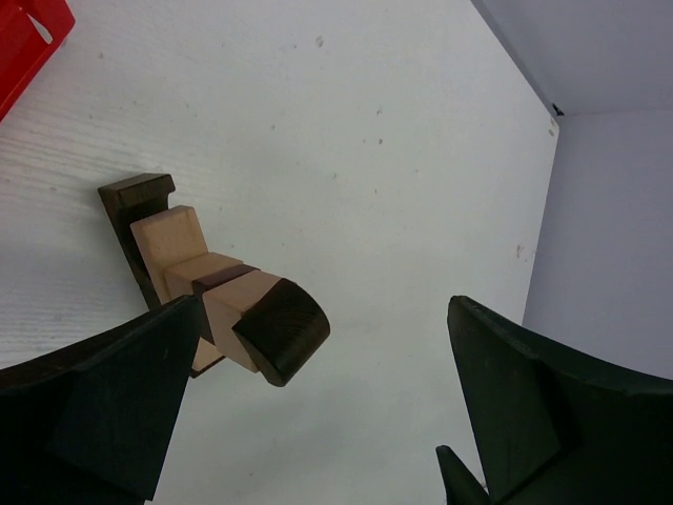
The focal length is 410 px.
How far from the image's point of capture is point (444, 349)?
1.911 feet

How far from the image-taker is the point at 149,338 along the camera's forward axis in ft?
0.364

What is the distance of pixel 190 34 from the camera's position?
248mm

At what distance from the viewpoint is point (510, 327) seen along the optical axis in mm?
106

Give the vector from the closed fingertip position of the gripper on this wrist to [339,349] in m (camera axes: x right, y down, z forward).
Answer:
(0.004, 0.069, 0.260)

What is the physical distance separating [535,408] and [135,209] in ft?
0.680

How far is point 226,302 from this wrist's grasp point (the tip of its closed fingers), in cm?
5.2

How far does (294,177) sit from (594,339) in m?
0.666

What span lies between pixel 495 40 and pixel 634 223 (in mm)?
420

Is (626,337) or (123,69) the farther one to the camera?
(626,337)

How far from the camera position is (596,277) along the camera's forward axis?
740 mm

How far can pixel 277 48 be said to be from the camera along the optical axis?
296mm

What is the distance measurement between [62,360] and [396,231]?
38.7cm

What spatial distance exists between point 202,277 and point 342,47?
0.245m

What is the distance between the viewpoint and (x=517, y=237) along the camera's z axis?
2.375ft

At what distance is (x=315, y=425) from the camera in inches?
15.65

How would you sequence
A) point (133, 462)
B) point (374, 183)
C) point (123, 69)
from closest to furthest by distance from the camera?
point (133, 462) → point (123, 69) → point (374, 183)

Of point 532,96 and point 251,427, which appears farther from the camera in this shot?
point 532,96

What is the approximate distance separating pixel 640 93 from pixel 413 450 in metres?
0.697

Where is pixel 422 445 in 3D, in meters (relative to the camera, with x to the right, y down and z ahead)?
(0.111, 0.266, 0.572)

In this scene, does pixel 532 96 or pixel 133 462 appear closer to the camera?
pixel 133 462

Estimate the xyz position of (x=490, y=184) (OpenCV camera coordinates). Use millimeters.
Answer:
(219, -106, 609)

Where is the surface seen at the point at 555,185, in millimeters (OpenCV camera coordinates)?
(421, -139, 806)

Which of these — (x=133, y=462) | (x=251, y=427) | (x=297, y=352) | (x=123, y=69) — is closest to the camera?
(x=133, y=462)

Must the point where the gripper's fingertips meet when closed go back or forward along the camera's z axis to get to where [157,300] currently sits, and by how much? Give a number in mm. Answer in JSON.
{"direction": "forward", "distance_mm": 90}

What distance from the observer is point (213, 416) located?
0.998 ft

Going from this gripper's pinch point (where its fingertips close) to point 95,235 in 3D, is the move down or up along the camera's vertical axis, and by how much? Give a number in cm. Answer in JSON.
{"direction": "up", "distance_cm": 3.6}
